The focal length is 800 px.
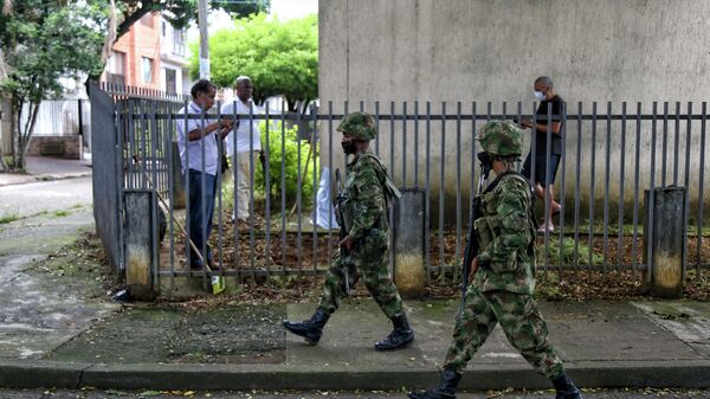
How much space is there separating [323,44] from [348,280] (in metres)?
5.29

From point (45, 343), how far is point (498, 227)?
331cm

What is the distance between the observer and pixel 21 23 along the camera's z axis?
21.3m

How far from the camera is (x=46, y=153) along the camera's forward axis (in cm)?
2898

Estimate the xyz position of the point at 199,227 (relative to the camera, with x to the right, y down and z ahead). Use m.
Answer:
(-1.42, 0.26, 7.27)

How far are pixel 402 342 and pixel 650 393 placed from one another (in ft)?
5.37

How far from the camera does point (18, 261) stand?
8500 millimetres

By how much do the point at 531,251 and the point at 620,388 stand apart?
1428 millimetres

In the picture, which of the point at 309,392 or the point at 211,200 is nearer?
the point at 309,392

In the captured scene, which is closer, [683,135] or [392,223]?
[392,223]

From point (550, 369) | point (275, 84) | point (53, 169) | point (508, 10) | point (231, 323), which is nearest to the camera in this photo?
point (550, 369)

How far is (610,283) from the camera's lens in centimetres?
755

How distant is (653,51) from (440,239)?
4.75 metres

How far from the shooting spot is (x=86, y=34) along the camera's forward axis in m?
22.5

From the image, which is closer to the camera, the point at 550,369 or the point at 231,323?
the point at 550,369

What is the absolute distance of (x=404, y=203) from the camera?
6.86m

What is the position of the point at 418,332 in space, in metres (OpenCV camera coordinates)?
(0.48, 1.00, 6.02)

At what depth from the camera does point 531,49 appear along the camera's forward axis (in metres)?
9.98

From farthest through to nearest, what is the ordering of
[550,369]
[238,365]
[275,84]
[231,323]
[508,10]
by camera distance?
[275,84], [508,10], [231,323], [238,365], [550,369]

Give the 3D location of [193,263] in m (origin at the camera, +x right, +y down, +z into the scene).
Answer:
(-1.49, 0.59, 7.34)

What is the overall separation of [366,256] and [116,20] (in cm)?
1908

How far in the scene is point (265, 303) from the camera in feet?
22.4

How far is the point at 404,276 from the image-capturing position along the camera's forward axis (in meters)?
6.95
